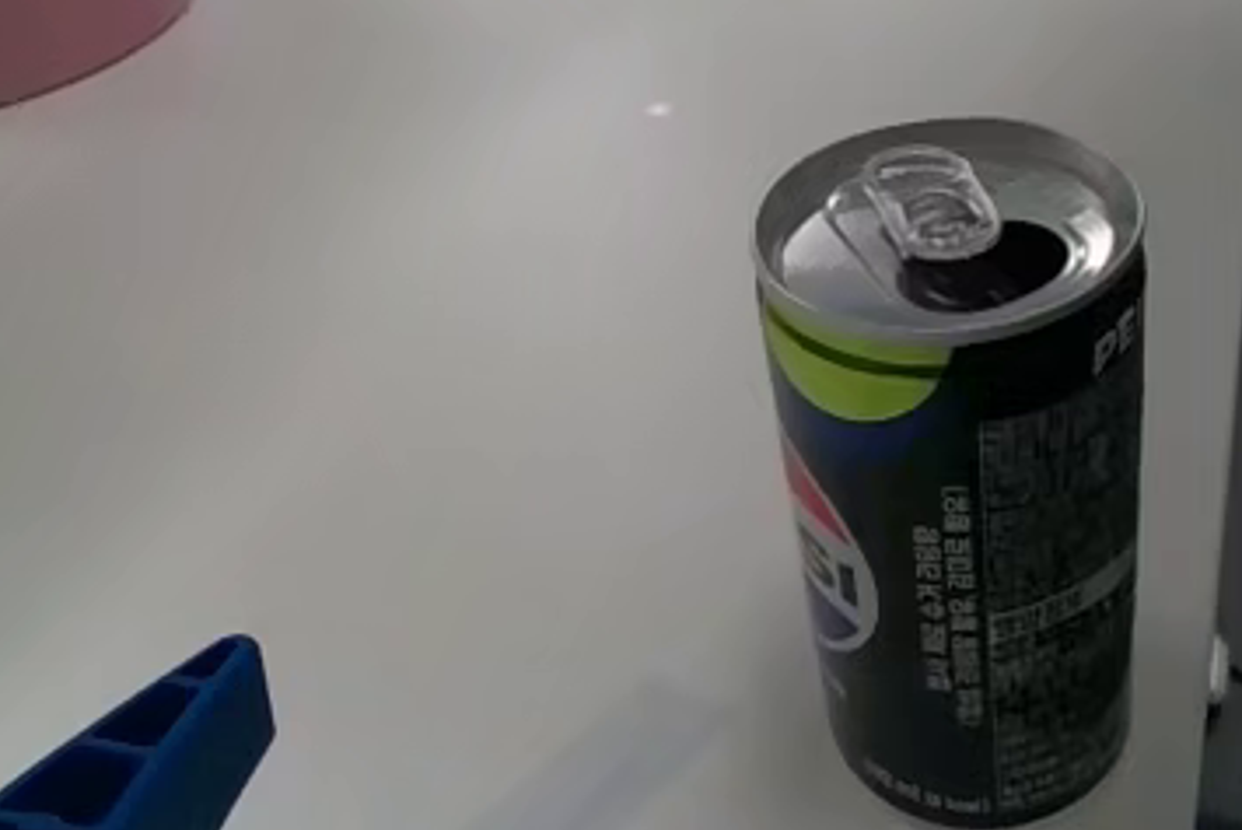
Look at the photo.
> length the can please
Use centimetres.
11.2 cm.
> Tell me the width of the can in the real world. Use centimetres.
5.0 cm.
